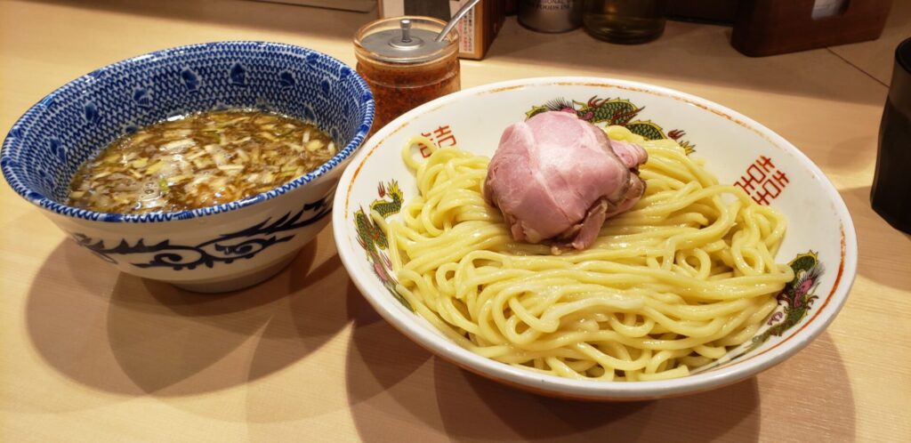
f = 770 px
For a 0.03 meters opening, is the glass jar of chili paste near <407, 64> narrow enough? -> No.
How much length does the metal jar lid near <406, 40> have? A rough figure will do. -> Around 0.06 meters.
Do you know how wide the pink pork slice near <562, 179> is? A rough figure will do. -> Around 0.07 meters.
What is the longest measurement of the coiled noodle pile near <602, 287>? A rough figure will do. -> Around 0.17 meters.
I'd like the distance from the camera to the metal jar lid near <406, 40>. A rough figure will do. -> Around 0.45 meters.
